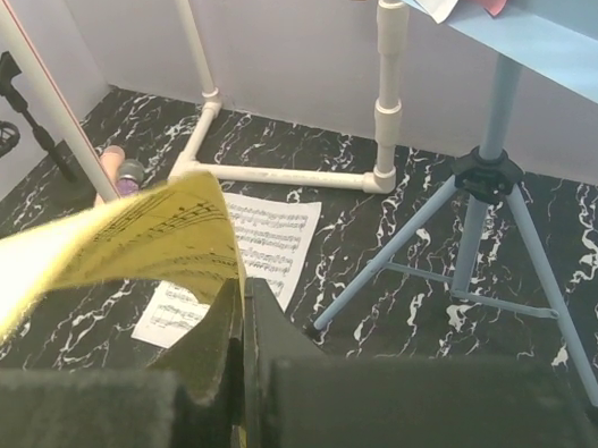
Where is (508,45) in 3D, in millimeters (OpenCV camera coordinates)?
(118, -101, 288)

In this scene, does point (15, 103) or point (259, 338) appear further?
point (15, 103)

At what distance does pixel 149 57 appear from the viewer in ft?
3.324

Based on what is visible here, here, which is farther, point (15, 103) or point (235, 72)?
point (235, 72)

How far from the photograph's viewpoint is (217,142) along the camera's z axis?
958 mm

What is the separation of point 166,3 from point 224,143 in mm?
275

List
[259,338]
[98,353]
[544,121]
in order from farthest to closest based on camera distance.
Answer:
[544,121]
[98,353]
[259,338]

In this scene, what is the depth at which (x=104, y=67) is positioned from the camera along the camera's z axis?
3.643ft

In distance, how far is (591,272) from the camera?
27.23 inches

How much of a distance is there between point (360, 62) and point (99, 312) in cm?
57.6

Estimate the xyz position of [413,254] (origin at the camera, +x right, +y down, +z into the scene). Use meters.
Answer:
(0.166, 0.045, 0.743)

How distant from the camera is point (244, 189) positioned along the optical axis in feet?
2.843

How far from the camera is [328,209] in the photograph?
0.816 metres

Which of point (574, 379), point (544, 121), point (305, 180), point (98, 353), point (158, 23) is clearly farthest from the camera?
point (158, 23)

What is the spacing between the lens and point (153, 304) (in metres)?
0.741

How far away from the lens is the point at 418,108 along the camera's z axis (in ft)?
2.698

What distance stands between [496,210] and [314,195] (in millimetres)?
281

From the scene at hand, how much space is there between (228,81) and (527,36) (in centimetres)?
74.9

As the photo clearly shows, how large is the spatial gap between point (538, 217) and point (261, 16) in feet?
1.767

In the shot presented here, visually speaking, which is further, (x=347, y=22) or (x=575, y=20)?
(x=347, y=22)

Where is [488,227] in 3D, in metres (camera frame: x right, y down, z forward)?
(0.278, 0.005, 0.756)

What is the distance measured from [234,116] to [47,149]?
0.366 meters

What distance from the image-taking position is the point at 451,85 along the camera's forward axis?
768 millimetres
